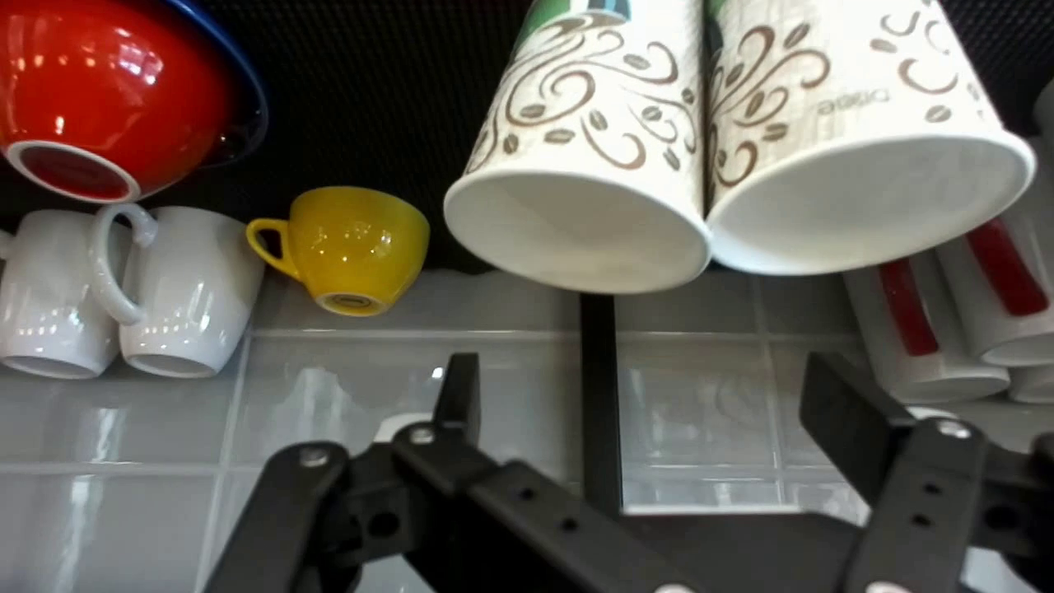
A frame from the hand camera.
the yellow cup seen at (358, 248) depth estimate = 38.0cm
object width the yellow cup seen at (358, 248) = 9.0cm
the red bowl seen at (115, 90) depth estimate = 23.2cm
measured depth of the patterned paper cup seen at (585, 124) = 16.6cm
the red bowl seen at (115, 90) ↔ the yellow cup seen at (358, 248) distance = 16.4cm
